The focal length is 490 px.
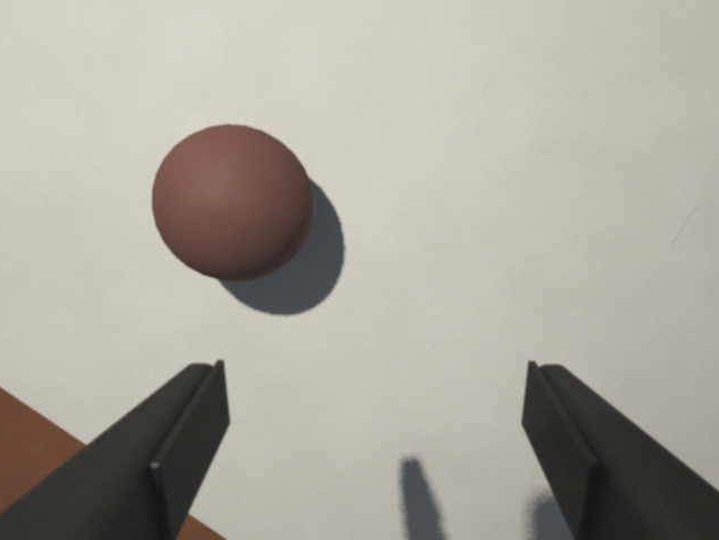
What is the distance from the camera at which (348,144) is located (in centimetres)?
24.4

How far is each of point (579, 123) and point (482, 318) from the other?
11.0 centimetres

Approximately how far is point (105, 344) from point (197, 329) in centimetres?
4.8

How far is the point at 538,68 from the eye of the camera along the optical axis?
238 millimetres

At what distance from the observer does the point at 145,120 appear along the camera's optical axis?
242 mm

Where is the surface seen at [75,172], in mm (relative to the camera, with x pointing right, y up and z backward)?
(-138, 47, -246)

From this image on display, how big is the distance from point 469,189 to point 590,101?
0.074m

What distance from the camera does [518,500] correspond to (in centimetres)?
27.4

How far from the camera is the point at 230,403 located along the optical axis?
265 millimetres

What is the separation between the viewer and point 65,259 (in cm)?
25.3

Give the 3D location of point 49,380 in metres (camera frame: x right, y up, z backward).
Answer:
(-0.160, -0.057, -0.263)

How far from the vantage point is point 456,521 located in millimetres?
276

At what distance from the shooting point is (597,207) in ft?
0.814

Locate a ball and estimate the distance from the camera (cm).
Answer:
(233,203), 18.3 cm

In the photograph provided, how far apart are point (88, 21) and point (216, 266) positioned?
140 millimetres
